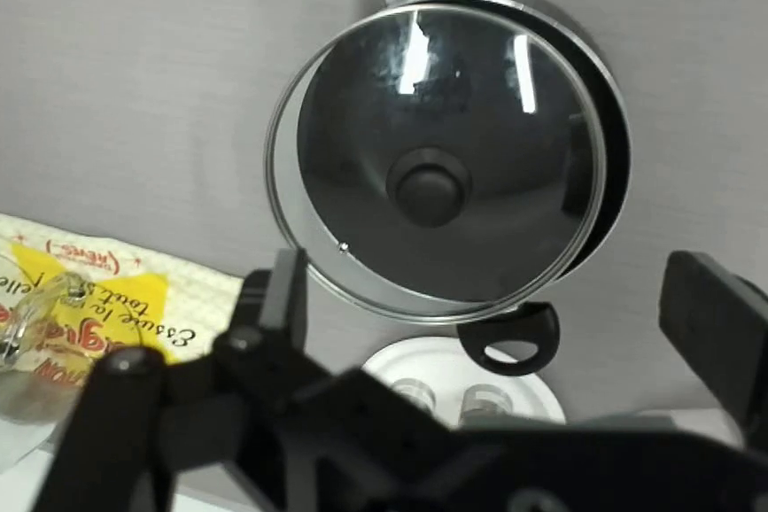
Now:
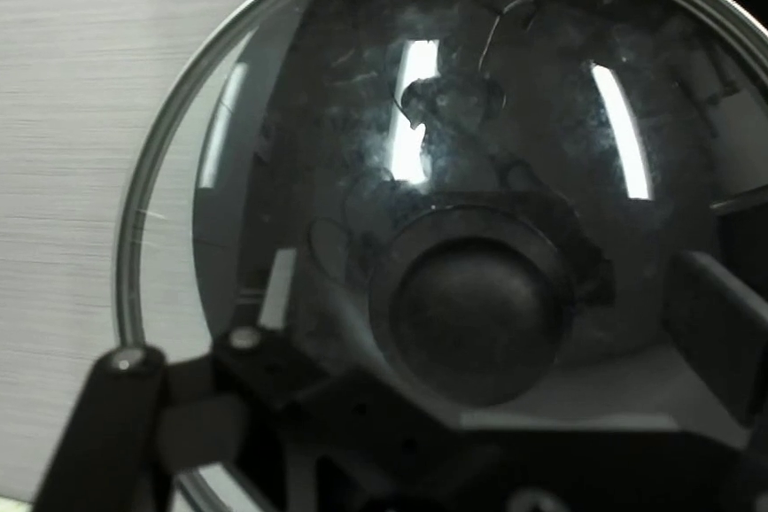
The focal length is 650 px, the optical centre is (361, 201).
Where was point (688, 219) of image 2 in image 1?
[535, 158]
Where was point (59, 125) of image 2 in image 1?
[189, 31]
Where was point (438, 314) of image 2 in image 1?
[424, 193]
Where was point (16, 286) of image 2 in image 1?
[156, 128]
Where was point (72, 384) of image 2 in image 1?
[193, 189]
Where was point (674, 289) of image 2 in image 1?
on the gripper
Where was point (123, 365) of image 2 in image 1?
on the gripper
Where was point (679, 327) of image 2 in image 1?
on the gripper
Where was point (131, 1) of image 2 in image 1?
out of view
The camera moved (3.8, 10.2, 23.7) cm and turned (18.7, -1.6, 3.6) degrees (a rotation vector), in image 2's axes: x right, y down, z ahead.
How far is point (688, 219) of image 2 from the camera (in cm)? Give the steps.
Same point in image 1: (535, 158)
Lens distortion: small
Without the rotation = (535, 158) rotated by (-18.7, 1.6, -3.6) degrees = (564, 362)
Shift in y = 362 - 219 = 143 px
Pixels from centre = 362 - 201 = 161 px
Depth = (focal length * move down - pixels from centre * move ahead) / shift = (650 * 10.2 - 161 * 23.7) / 143 = (6630 - 3815.7) / 143 = 2814.3 / 143 = 19.7 cm
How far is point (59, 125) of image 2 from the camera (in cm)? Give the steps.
Same point in image 1: (189, 31)
Lens distortion: small
Without the rotation = (189, 31) rotated by (-18.7, 1.6, -3.6) degrees = (209, 257)
Shift in x = 209 - 59 = 150 px
Pixels from centre = 209 - 361 = -152 px
Depth = (focal length * move right - pixels from centre * move ahead) / shift = (650 * 3.8 - (-152) * 23.7) / 150 = (2470 - (-3602.4)) / 150 = 6072.4 / 150 = 40.5 cm
